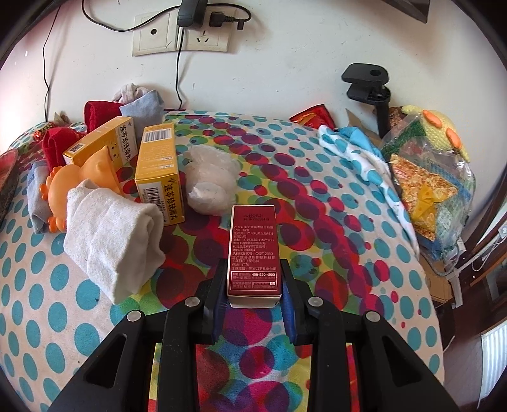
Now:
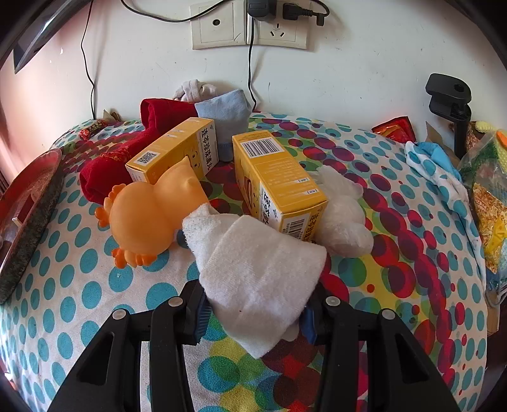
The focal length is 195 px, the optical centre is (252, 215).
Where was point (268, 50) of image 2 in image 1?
[195, 54]
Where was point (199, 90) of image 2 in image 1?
[134, 92]
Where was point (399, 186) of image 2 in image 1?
[305, 162]
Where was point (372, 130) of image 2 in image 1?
[290, 119]
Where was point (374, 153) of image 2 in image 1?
[285, 137]
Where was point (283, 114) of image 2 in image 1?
[205, 111]
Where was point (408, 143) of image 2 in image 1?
[321, 126]
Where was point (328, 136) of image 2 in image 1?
[241, 126]
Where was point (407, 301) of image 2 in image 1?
[304, 254]
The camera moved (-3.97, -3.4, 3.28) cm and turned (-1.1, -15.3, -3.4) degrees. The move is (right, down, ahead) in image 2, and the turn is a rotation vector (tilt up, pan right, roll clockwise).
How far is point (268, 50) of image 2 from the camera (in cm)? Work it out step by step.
Same point in image 1: (195, 54)
Lens distortion: too large to triangulate
Depth by eye ≈ 20.5 cm
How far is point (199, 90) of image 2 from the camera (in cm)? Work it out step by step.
Same point in image 1: (134, 92)
Lens distortion: too large to triangulate
Depth by eye ≈ 24.3 cm
